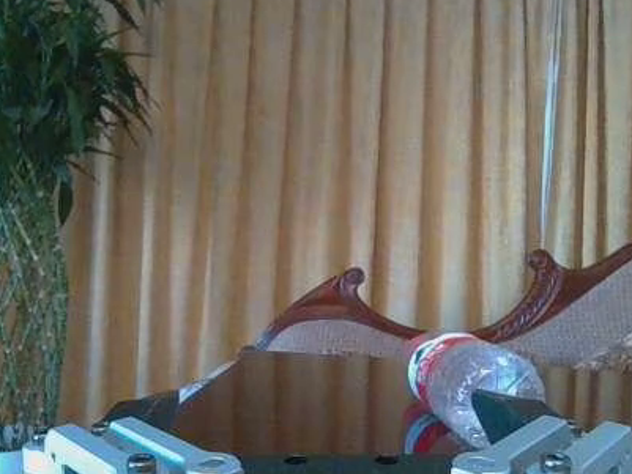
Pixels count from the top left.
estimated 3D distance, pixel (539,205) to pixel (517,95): 1.4 feet
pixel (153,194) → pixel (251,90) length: 1.9 feet
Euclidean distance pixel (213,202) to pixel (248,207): 0.5 feet
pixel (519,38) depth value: 7.9 feet
